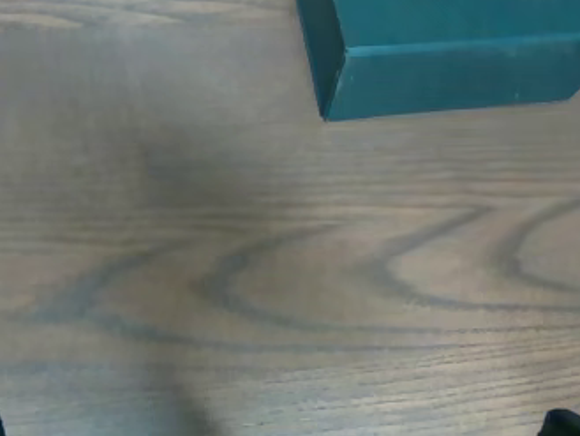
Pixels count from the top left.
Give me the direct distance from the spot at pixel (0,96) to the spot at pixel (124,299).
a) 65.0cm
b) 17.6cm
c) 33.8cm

b

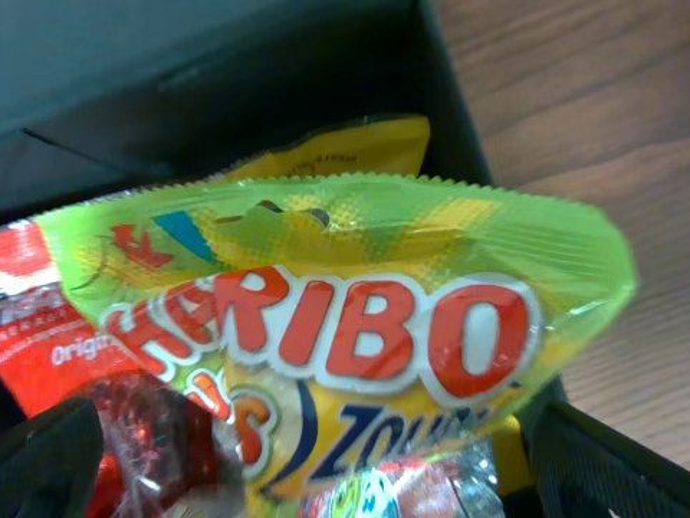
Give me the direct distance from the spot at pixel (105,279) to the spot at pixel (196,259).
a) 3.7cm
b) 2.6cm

b

